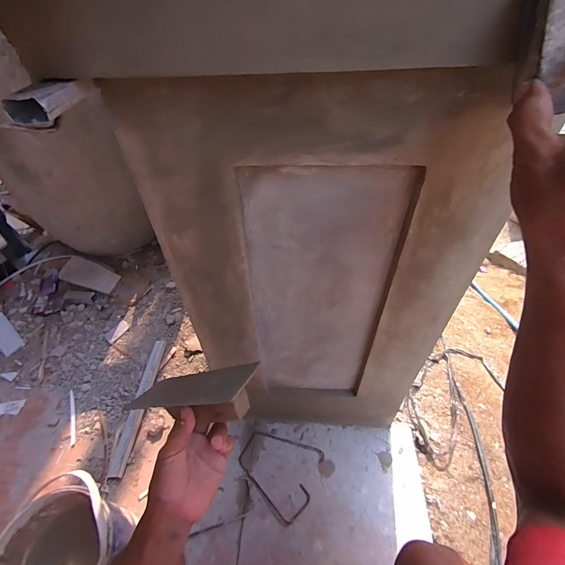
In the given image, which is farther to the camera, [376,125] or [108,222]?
[108,222]

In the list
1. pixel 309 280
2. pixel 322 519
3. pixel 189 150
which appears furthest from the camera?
pixel 322 519

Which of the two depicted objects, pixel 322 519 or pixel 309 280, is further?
pixel 322 519

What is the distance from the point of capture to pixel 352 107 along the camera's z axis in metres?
0.29

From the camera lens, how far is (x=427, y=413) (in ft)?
2.70

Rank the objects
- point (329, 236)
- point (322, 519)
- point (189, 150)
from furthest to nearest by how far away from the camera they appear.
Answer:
point (322, 519) > point (329, 236) > point (189, 150)

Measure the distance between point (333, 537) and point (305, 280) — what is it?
0.55m

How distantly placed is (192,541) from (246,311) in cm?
49.9

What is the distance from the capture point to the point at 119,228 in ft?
3.32

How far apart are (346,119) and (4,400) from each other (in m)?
1.03

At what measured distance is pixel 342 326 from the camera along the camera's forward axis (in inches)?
21.39

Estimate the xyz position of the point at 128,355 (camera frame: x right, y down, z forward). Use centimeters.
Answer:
(-42.1, 19.8, 86.1)

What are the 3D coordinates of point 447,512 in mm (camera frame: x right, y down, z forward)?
(352, 491, 672)

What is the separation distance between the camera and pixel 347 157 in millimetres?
319

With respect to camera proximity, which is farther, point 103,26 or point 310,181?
point 310,181

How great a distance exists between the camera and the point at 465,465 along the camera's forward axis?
72.6 cm

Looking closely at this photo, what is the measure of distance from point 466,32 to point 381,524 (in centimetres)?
79.6

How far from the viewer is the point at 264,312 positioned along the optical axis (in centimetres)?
51.6

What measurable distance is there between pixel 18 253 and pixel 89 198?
422mm

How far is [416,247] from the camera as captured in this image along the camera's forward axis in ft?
1.29

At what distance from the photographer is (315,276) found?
0.46 meters

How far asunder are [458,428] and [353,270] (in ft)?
1.99

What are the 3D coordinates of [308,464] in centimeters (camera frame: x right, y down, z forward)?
(5.9, 41.8, 72.5)
